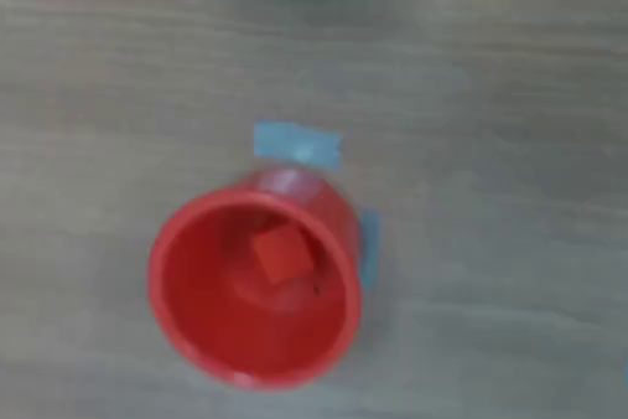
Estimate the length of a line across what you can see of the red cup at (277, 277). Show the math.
Actual span ≈ 9.4 cm
Endpoints: (147, 284), (356, 274)
Span in pixels = √((356 - 147)² + (284 - 274)²) = 209 px
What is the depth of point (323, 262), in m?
0.391
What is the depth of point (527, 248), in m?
0.386
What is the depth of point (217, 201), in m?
0.313
